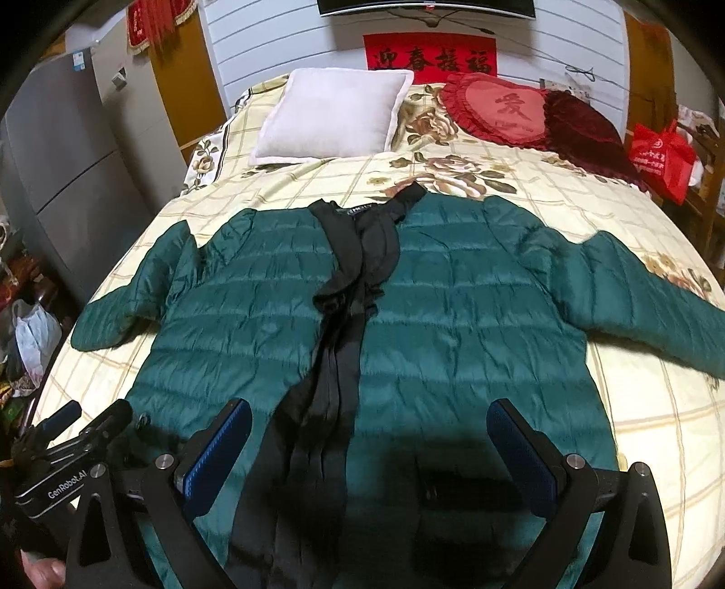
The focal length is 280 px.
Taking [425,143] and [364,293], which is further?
[425,143]

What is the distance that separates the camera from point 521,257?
0.827 feet

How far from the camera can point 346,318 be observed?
235 mm

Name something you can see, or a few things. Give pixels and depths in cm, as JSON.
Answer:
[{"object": "red heart cushion", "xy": [499, 109], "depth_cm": 67.5}, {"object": "white pillow", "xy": [335, 113], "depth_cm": 59.6}]

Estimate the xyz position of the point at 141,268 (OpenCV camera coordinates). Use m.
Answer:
(-0.292, -0.070, 0.275)

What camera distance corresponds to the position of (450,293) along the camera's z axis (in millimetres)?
249

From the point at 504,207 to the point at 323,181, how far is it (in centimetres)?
37.4

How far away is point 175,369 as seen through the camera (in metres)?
0.228

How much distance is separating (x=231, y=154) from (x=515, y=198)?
87.1 cm

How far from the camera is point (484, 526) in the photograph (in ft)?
0.398

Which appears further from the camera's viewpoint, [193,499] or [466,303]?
[466,303]

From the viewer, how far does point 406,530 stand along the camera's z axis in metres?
0.128

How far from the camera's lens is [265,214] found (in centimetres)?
39.3

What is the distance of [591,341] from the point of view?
0.212 meters

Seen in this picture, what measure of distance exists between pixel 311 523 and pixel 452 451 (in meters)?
0.099

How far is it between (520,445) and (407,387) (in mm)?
115

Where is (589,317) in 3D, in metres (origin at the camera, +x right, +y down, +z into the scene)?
(0.198, -0.003, 0.190)

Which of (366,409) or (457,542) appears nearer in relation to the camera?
(457,542)
